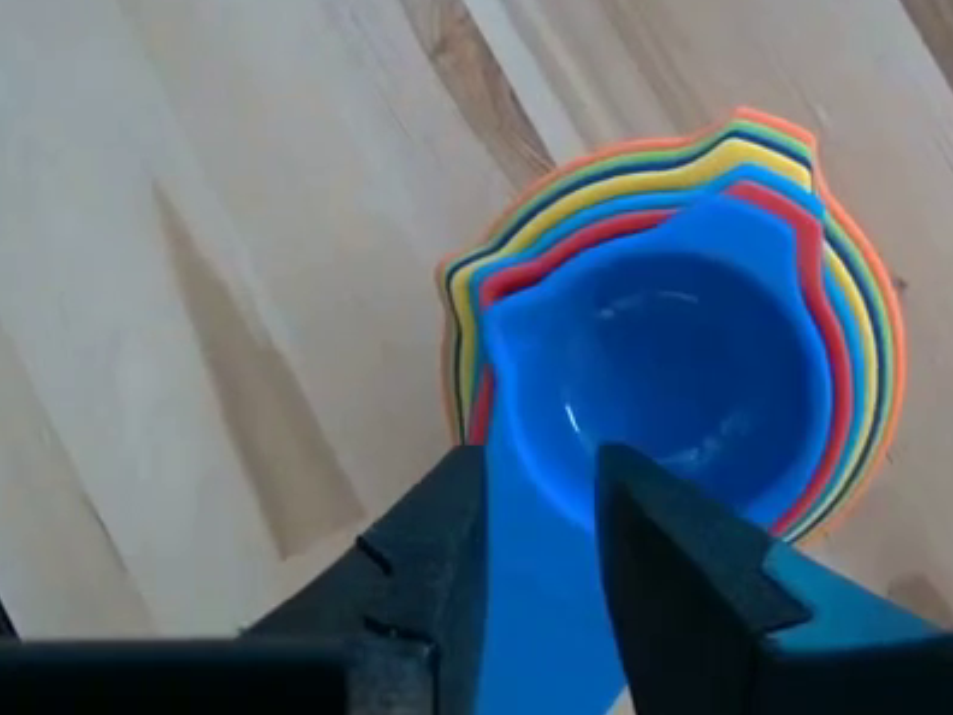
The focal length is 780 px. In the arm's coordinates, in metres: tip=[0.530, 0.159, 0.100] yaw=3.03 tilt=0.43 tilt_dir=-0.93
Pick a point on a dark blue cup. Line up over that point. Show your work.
Dark blue cup: pixel (665, 388)
Where the gripper would land: (585, 441)
Gap right in the picture ≈ 0.013 m
Gap up in the picture ≈ 0.010 m
Picture right, in the arm's axes = (cos(yaw), sin(yaw)) = (cos(3.03), sin(3.03)) = (-0.994, 0.111)
Picture up, in the arm's axes = (-sin(yaw), cos(yaw)) = (-0.111, -0.994)
Move = gap right × picture right + gap up × picture up = 0.013 × (-0.994, 0.111) + 0.010 × (-0.111, -0.994) = (-0.014, -0.008) m
Target = tip + move = (0.530, 0.159) + (-0.014, -0.008) = (0.516, 0.151) m
Distance to move = √((-0.014)² + (-0.008)²) = 0.016 m
Lined up before moving (within 0.02 m)? 0.016 < 0.02, so yes
